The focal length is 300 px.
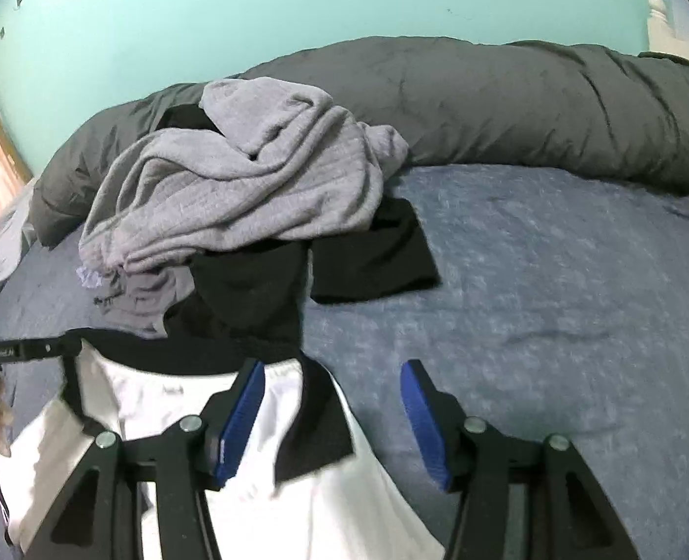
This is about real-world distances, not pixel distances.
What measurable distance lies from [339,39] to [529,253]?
573mm

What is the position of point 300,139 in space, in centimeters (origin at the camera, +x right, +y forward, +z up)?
(-4.2, 27.0, 13.8)

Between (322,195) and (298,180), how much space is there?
0.031 metres

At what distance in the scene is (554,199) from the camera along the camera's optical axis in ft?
0.926

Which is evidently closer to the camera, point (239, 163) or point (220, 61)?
point (239, 163)

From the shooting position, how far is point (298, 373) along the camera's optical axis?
0.183 m

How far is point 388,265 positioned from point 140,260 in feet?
0.898

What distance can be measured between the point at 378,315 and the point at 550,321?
0.139 metres

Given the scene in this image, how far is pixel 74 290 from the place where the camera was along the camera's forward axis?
0.347m

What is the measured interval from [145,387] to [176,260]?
0.139m

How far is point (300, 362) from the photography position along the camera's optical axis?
7.40 inches

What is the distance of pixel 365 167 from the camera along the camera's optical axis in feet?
0.936

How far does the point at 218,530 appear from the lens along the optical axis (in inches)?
4.76

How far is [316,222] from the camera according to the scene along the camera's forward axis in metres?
0.275

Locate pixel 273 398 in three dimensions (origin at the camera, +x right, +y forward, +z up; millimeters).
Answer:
(-44, 175, -75)

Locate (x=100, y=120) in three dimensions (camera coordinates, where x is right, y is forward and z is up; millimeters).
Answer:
(-568, 454, 384)

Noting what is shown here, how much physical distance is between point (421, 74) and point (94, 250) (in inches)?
20.19

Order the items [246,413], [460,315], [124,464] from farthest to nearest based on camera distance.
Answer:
1. [460,315]
2. [246,413]
3. [124,464]

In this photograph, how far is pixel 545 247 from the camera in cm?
24.3

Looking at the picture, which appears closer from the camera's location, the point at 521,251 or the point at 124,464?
the point at 124,464

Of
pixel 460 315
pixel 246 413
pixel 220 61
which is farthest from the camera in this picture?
pixel 220 61

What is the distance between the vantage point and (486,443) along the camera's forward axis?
0.063 metres

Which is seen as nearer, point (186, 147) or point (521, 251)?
point (521, 251)
